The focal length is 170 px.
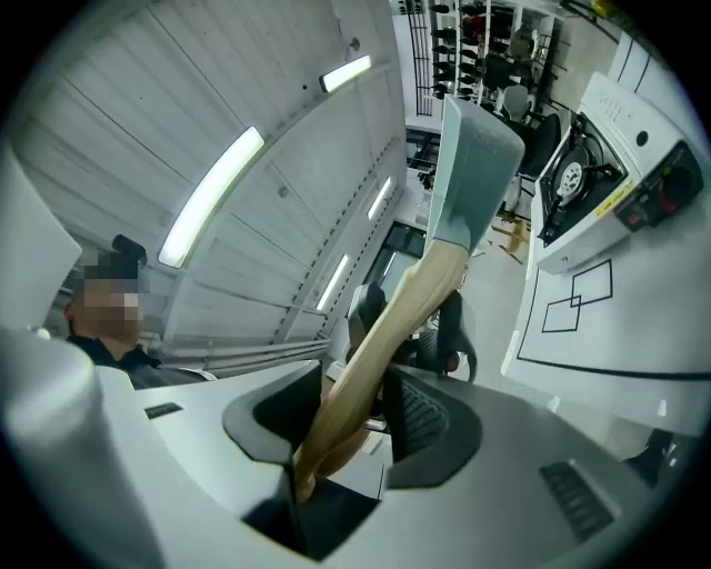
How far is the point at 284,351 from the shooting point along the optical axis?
2.842 metres

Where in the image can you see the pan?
(477, 162)

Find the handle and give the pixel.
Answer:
[391,318]

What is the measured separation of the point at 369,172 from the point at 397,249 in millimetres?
2210

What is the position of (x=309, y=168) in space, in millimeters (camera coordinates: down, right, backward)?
(-1674, -650, -2063)

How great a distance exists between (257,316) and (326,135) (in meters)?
2.972

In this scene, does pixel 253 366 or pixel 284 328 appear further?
pixel 284 328

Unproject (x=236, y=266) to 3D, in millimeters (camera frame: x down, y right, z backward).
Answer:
(-230, -1441, -1772)

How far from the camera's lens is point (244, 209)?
1577mm

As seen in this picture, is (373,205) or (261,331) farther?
(373,205)

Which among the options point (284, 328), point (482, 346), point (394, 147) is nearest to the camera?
point (482, 346)

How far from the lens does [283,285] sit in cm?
268.0

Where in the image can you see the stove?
(607, 167)

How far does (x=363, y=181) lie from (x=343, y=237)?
4.752 ft

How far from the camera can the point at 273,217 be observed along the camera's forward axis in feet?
6.457

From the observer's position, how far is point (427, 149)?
4.713m

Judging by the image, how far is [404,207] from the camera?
4665mm

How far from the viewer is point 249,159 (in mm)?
1044

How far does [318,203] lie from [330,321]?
10.525ft

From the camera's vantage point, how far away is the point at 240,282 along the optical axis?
1919 millimetres
